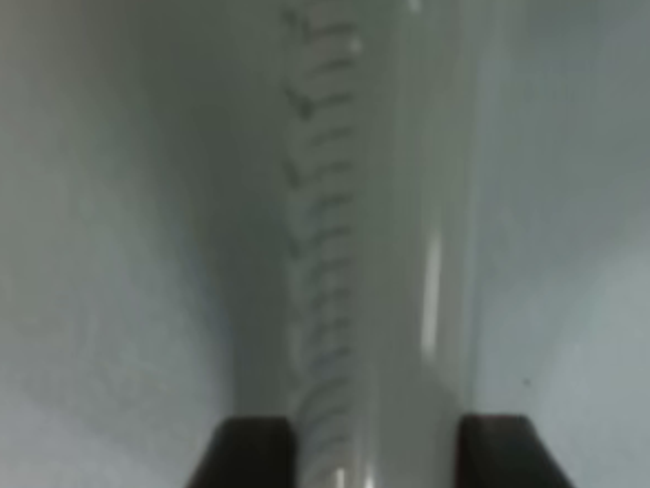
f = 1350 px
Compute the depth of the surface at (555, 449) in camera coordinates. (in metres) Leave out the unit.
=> 0.132
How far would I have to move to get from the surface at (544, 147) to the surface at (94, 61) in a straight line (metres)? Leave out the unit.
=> 0.040
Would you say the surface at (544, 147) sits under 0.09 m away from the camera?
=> No
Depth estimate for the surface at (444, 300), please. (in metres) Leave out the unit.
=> 0.118
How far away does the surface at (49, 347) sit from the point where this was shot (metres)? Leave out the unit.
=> 0.124
